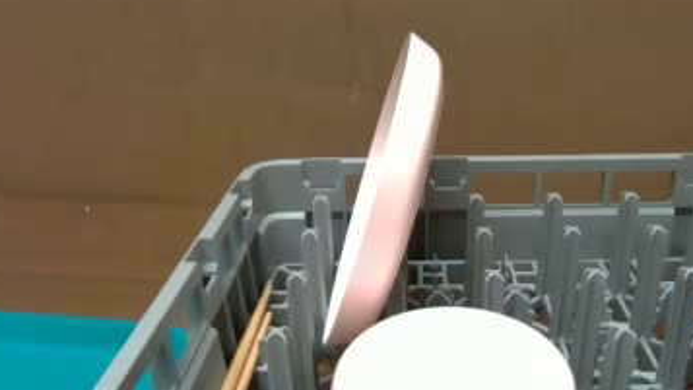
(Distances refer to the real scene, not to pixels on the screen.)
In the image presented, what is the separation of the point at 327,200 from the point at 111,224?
289 millimetres

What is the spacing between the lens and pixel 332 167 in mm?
480

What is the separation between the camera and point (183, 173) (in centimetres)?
68.1

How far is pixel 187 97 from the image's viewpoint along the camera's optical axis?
64.6cm

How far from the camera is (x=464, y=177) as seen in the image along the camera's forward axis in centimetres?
46.8

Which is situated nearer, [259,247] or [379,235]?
[379,235]

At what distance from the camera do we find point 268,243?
48.9cm

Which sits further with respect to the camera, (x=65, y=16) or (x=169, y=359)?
(x=65, y=16)

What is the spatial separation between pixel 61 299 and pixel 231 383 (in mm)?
224

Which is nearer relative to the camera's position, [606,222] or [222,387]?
[222,387]

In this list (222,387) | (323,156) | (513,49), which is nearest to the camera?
(222,387)

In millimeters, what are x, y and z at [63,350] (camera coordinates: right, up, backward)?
(-192, -107, -440)

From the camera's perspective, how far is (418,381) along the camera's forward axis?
24.6 centimetres

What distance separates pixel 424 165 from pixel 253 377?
0.18 m

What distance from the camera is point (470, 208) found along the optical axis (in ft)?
1.49

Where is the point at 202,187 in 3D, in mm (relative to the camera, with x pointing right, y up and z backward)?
(-149, 7, -682)

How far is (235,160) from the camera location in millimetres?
659

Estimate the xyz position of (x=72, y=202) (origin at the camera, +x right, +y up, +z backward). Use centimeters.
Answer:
(-29.3, -1.0, -70.7)

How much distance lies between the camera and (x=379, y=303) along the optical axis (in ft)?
0.99

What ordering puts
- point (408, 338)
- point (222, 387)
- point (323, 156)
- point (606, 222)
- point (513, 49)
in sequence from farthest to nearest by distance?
1. point (323, 156)
2. point (513, 49)
3. point (606, 222)
4. point (222, 387)
5. point (408, 338)

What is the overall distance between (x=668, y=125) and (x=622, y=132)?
0.04 m

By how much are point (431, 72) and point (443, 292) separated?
0.20 metres

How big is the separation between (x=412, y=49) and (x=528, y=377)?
167mm
